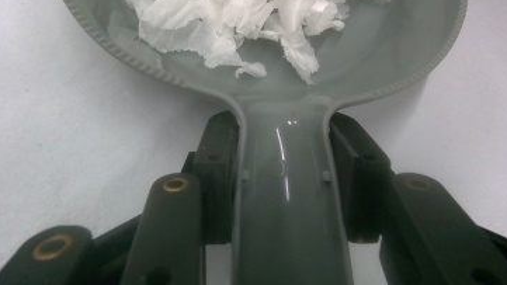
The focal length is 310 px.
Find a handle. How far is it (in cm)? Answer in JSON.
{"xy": [290, 240], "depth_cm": 7.1}
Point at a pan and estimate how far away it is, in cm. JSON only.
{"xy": [393, 42], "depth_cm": 13.2}
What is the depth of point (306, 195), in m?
0.077
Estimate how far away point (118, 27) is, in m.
0.113
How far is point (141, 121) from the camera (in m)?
0.119
